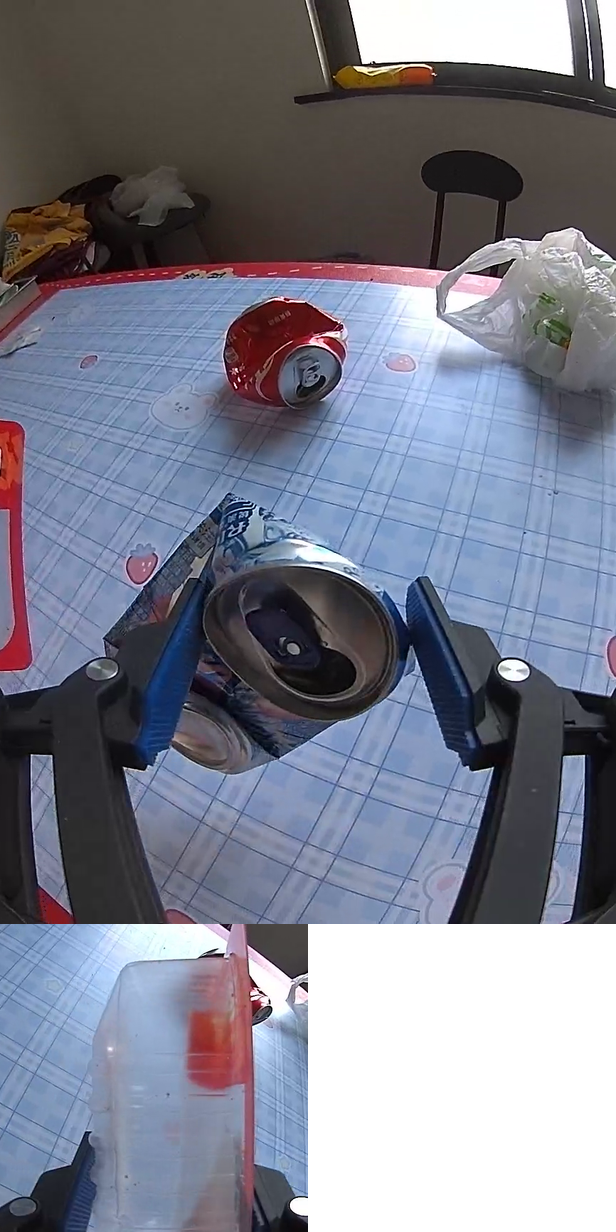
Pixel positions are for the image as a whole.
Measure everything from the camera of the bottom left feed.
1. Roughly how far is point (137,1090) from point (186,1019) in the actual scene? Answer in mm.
I'd say 24 mm.
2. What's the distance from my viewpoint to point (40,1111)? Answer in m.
Looks like 0.233 m.
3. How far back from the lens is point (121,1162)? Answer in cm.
It's roughly 9.6 cm from the lens.
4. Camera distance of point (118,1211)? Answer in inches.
Looks like 3.7 in.
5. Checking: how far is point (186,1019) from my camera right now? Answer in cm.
Depth: 9.8 cm.
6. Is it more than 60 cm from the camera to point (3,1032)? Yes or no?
No
